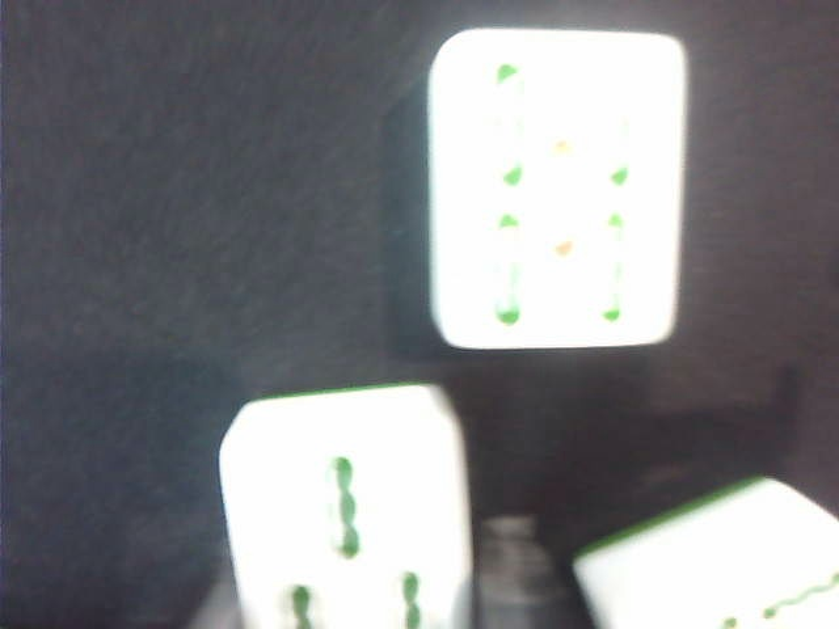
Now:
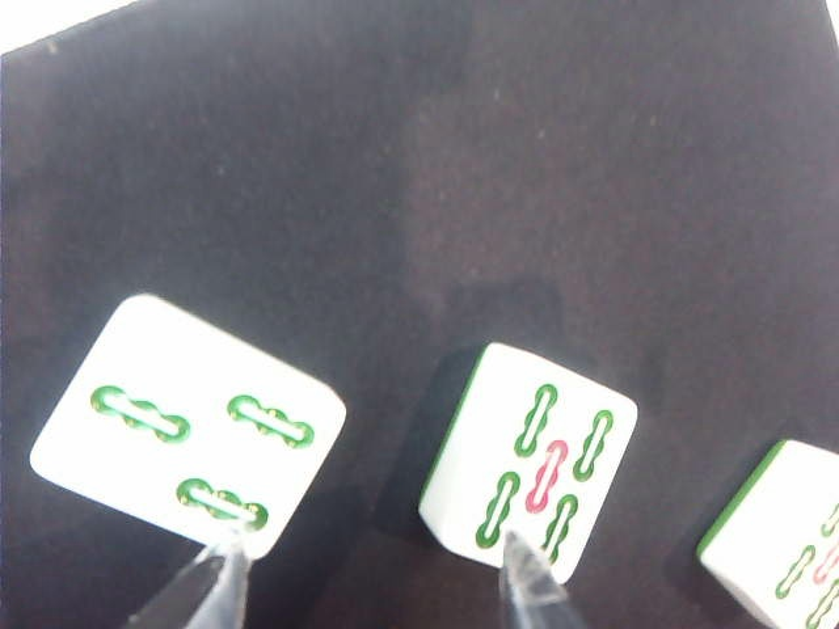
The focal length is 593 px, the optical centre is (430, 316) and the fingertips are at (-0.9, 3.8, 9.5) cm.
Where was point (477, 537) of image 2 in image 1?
[500, 316]
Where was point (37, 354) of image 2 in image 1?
out of view
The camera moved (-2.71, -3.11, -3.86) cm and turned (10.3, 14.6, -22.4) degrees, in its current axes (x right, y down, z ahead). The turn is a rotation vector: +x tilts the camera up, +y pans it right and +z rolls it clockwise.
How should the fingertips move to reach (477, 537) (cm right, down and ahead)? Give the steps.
In image 1: (500, 316)
Lens distortion: small
With the camera's turn undone = (500, 316) rotated by (-10.3, -14.6, 22.4) degrees = (325, 419)
Parallax in x = 325 − 477 = -152 px
Pixels from centre = 325 − 430 = -105 px
Depth = (focal length × move right − pixels from centre × move ahead) ÷ parallax = (593 × (-2.71) − (-105) × (-3.86)) ÷ (-152) = (-1607.03 − 405.3) ÷ (-152) = -2012.33 ÷ (-152) = 13.2 cm
Right of the camera = (x − centre x) × depth ÷ focal length = (477 − 430) × 13.2 ÷ 593 = 1.0 cm
Down from the camera = (y − centre y) × depth ÷ focal length = (537 − 316) × 13.2 ÷ 593 = 4.9 cm
Offset = (right, down, depth) − fingertips = (1.0, 4.9, 13.2) − (-0.9, 3.8, 9.5) = (1.9, 1.1, 3.7) cm
Between the fingers? no
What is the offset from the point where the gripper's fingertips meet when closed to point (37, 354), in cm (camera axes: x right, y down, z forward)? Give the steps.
In image 1: out of view, so can't triangulate
Depth ≈ 11.5 cm
Right of the camera = (x − centre x) × depth ÷ focal length = (37 − 430) × 11.5 ÷ 593 = -7.6 cm
Down from the camera = (y − centre y) × depth ÷ focal length = (354 − 316) × 11.5 ÷ 593 = 0.7 cm
Offset = (right, down, depth) − fingertips = (-7.6, 0.7, 11.5) − (-0.9, 3.8, 9.5) = (-6.7, -3.1, 2.0) cm
Between the fingers? no
